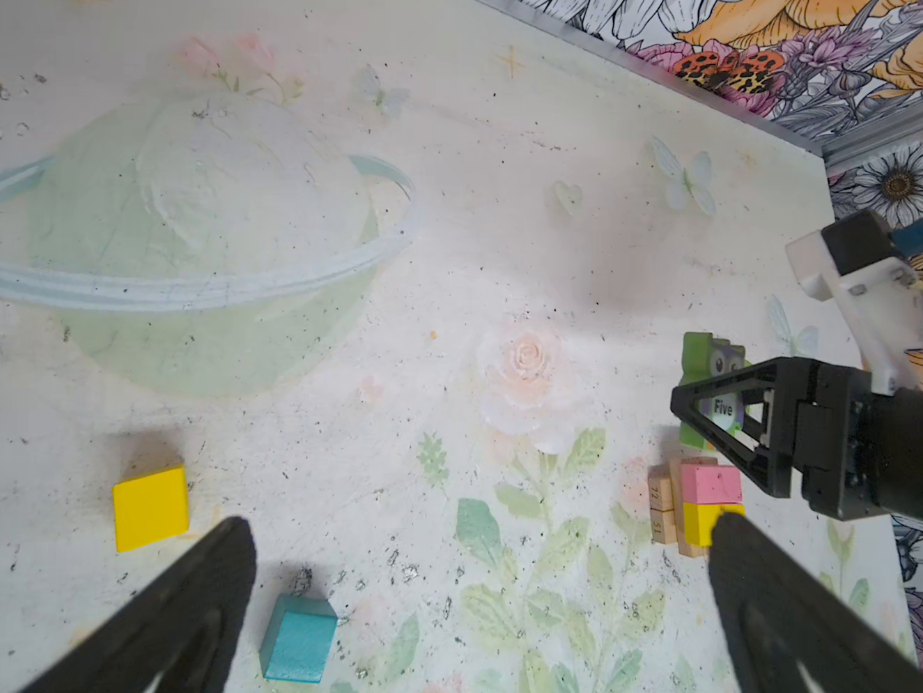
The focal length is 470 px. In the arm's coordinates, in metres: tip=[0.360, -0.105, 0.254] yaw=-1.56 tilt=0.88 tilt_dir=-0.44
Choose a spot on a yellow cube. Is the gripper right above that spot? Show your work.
Yellow cube: at (151, 497)
Spot straight below the gripper: (302, 470)
Error right in the picture ≈ -0.076 m
Error up in the picture ≈ -0.008 m
Picture right, in the arm's axes = (cos(yaw), sin(yaw)) = (cos(-1.56), sin(-1.56)) = (0.011, -1.000)
Picture up, in the arm's axes = (-sin(yaw), cos(yaw)) = (1.000, 0.011)
Move = error right × picture right + error up × picture up = -0.076 × (0.011, -1.000) + (-0.008) × (1.000, 0.011) = (-0.009, 0.076) m
New position = tip + move = (0.360, -0.105) + (-0.009, 0.076) = (0.351, -0.029) m
Distance to move = √((-0.009)² + 0.076²) = 0.077 m
Lined up (within 0.02 m)? 0.077 ≥ 0.02, so no
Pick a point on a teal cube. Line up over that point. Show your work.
Teal cube: at (300, 634)
Spot straight below the gripper: (302, 470)
Error right in the picture ≈ 0.002 m
Error up in the picture ≈ -0.077 m
Picture right, in the arm's axes = (cos(yaw), sin(yaw)) = (cos(-1.56), sin(-1.56)) = (0.011, -1.000)
Picture up, in the arm's axes = (-sin(yaw), cos(yaw)) = (1.000, 0.011)
Move = error right × picture right + error up × picture up = 0.002 × (0.011, -1.000) + (-0.077) × (1.000, 0.011) = (-0.077, -0.003) m
New position = tip + move = (0.360, -0.105) + (-0.077, -0.003) = (0.283, -0.108) m
Distance to move = √((-0.077)² + (-0.003)²) = 0.077 m
Already lined up (within 0.02 m)? 0.077 ≥ 0.02, so no
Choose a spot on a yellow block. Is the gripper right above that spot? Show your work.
Yellow block: at (699, 514)
Spot straight below the gripper: (302, 470)
Error right in the picture ≈ 0.313 m
Error up in the picture ≈ -0.043 m
Picture right, in the arm's axes = (cos(yaw), sin(yaw)) = (cos(-1.56), sin(-1.56)) = (0.011, -1.000)
Picture up, in the arm's axes = (-sin(yaw), cos(yaw)) = (1.000, 0.011)
Move = error right × picture right + error up × picture up = 0.313 × (0.011, -1.000) + (-0.043) × (1.000, 0.011) = (-0.040, -0.313) m
New position = tip + move = (0.360, -0.105) + (-0.040, -0.313) = (0.320, -0.418) m
Distance to move = √((-0.040)² + (-0.313)²) = 0.316 m
Lined up (within 0.02 m)? 0.316 ≥ 0.02, so no
